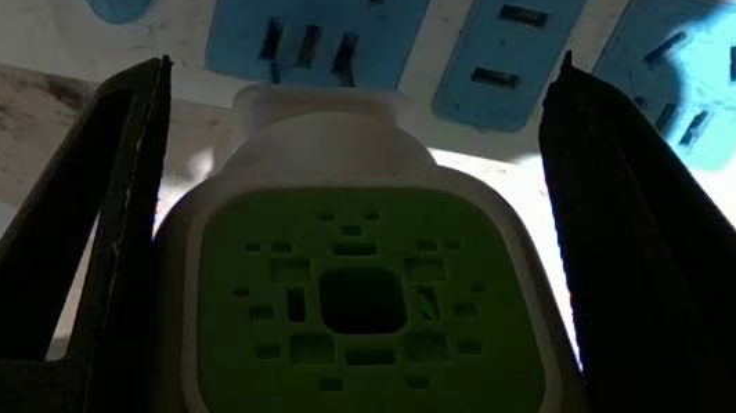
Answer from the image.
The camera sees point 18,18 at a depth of 5.8 inches.
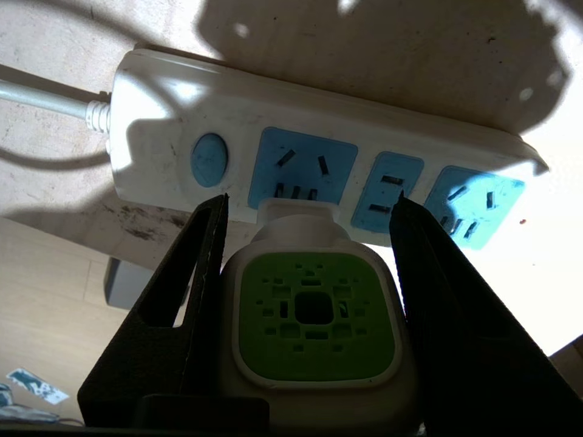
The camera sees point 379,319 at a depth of 3.4 inches.
